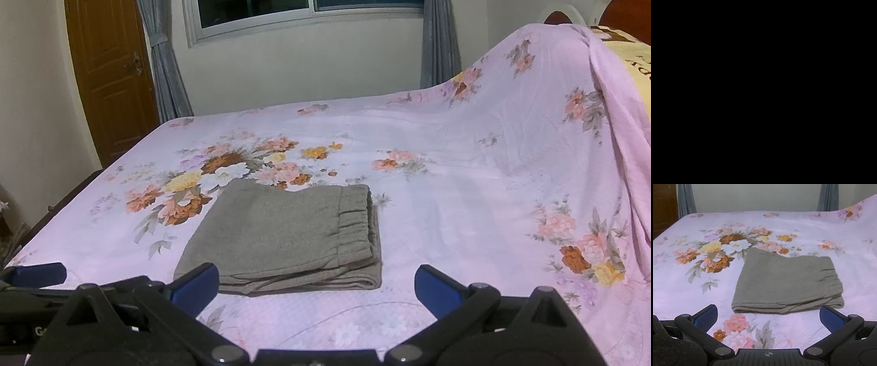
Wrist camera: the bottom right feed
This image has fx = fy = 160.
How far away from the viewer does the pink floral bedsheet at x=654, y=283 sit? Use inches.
Approximately 18.3 inches.
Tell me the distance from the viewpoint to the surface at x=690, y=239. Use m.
Approximately 0.762 meters.
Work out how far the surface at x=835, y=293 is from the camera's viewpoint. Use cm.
Approximately 38.7 centimeters.
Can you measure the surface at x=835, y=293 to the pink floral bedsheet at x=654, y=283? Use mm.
Approximately 594 millimeters.
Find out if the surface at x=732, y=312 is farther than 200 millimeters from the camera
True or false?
True.
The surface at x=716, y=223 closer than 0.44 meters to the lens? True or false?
False.
